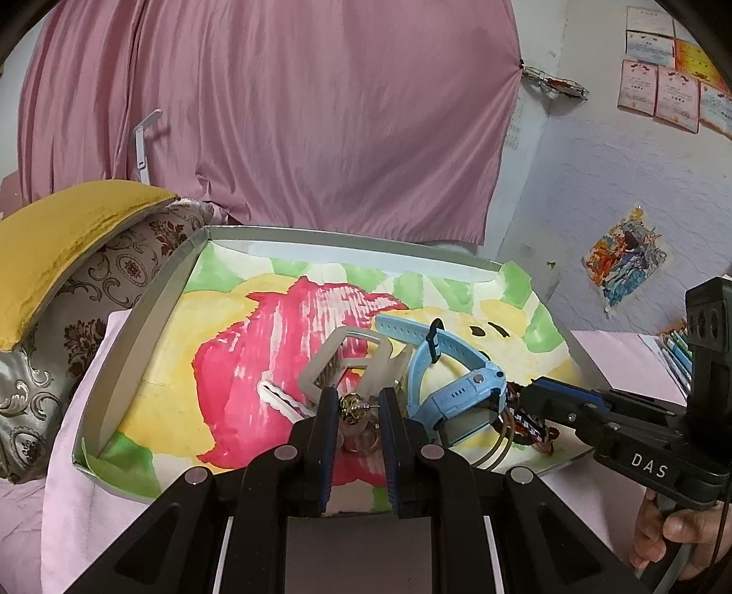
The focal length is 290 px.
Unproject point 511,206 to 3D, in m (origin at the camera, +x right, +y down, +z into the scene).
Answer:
(0.753, -0.484, 1.347)

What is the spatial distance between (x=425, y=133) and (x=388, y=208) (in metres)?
0.372

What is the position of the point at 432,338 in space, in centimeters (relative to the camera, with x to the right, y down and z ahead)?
(4.2, 2.6, 18.1)

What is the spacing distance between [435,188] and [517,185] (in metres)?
0.479

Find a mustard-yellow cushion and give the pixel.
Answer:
[41,238]

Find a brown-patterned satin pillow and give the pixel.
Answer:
(51, 334)

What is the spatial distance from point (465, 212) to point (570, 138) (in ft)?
2.215

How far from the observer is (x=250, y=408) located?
0.146 meters

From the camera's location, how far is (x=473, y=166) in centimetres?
117.2

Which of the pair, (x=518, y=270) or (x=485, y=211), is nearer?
(x=518, y=270)

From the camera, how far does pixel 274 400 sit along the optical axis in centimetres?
14.8

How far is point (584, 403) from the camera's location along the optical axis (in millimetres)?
121

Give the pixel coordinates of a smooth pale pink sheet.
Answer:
[80, 486]

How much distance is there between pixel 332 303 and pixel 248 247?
0.112 metres

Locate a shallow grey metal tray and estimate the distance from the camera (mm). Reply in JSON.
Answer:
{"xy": [138, 334], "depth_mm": 141}

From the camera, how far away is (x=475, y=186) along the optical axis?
1241 millimetres

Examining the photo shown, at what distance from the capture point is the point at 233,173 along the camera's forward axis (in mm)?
1061

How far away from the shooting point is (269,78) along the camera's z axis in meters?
0.844

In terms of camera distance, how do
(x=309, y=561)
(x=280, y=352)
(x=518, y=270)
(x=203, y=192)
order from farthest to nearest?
(x=203, y=192) → (x=518, y=270) → (x=280, y=352) → (x=309, y=561)

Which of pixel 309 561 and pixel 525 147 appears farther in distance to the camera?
pixel 525 147

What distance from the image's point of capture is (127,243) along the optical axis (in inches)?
17.91
